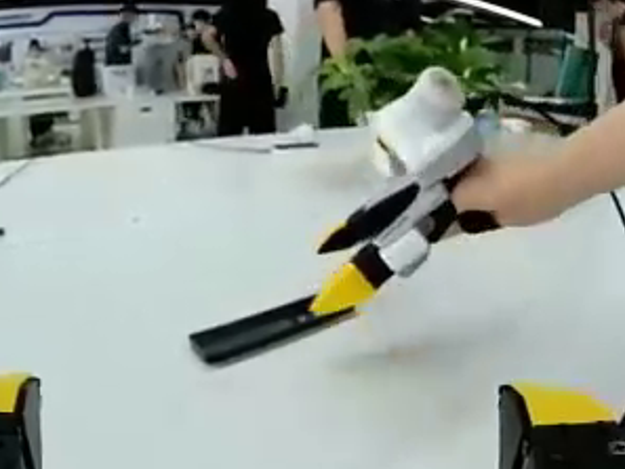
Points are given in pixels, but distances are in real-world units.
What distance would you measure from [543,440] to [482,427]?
218mm

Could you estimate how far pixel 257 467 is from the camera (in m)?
0.240

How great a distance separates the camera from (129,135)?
8.313 ft

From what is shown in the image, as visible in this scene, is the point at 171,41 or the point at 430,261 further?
the point at 171,41

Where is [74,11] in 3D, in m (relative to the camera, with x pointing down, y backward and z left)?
(-2.469, -4.076, 2.707)

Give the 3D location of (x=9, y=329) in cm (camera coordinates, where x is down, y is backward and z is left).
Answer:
(9.7, -33.1, 26.9)

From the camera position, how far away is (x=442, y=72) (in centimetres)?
29.9

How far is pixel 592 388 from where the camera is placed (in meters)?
0.290

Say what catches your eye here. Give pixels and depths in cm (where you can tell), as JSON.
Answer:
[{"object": "white table", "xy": [5, 314], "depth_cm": 35.1}, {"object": "black remote control", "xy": [266, 329], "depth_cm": 36.1}, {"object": "potted plant", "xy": [424, 59]}]

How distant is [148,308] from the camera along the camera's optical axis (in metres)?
0.398

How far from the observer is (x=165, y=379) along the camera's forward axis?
0.308 meters

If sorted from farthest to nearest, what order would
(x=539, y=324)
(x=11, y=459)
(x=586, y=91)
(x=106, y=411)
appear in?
(x=586, y=91)
(x=539, y=324)
(x=106, y=411)
(x=11, y=459)

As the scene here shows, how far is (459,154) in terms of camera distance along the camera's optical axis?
310 mm

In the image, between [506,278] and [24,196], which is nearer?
[506,278]

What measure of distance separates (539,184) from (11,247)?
58.8 cm

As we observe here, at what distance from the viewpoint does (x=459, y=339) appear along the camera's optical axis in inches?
14.57

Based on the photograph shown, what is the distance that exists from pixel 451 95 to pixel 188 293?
0.995 feet

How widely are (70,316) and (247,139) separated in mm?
937
